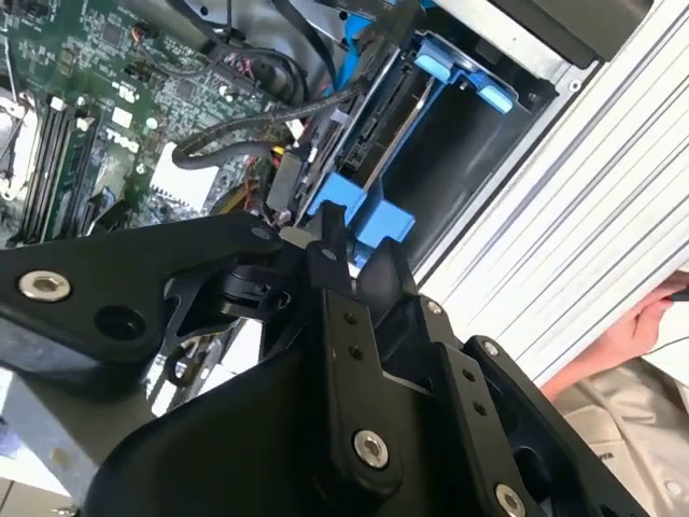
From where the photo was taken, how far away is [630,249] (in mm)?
391

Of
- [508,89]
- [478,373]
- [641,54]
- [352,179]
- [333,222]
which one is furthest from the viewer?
[641,54]

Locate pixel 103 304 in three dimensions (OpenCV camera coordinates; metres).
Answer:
(-0.039, 0.008, 0.070)

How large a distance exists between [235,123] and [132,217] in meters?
0.218

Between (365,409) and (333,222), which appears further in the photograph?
(333,222)

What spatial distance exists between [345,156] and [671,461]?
0.668 metres

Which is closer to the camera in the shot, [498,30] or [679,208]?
[498,30]

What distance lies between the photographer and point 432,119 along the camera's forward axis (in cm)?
32.2

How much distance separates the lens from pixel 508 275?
41.0 cm

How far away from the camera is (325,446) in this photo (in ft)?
0.206

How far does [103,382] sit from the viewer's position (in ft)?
0.215

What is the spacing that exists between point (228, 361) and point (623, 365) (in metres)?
0.563

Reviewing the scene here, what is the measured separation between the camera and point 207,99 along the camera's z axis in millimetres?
326

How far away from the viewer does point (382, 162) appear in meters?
0.217

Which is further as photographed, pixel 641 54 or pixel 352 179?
pixel 641 54

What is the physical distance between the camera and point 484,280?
415 mm

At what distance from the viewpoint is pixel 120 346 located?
0.215 ft

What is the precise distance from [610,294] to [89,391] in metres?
0.465

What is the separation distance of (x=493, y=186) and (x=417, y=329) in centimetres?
11.8

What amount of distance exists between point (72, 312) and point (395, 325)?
8.1 cm

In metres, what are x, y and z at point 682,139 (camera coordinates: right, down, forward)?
(0.273, -0.095, 0.340)

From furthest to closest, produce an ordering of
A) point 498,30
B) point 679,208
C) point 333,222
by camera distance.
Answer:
point 679,208, point 498,30, point 333,222

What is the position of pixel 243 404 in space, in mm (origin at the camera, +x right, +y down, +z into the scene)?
(-16, 24, 71)
